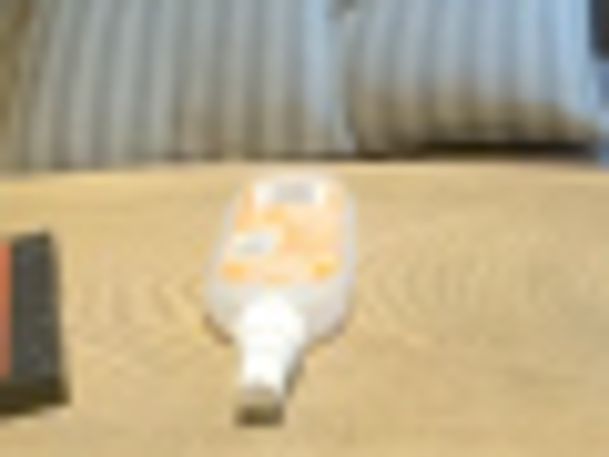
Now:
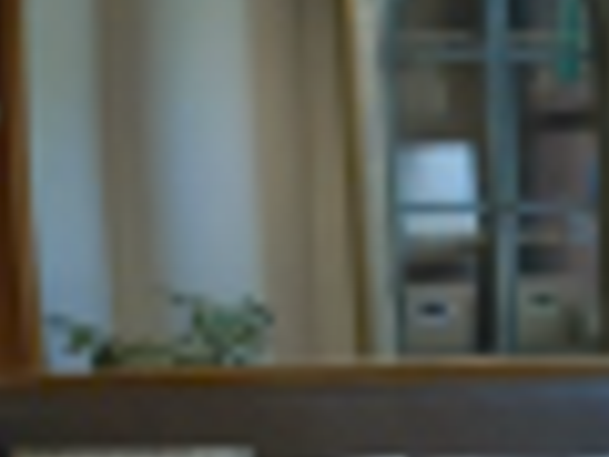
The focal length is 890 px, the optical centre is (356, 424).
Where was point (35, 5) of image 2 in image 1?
out of view
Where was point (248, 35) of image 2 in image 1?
out of view
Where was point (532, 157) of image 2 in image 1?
out of view
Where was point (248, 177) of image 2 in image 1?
out of view
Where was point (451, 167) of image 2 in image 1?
out of view
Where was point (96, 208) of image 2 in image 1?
out of view
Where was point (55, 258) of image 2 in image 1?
out of view
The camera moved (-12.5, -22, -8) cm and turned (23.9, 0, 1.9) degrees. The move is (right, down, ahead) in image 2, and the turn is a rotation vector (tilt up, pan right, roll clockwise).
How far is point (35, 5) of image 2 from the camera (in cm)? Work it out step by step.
Same point in image 1: out of view, so can't triangulate
Estimated depth ~ 264.0 cm
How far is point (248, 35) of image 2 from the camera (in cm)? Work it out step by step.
Same point in image 1: out of view, so can't triangulate
Estimated depth ~ 266.3 cm
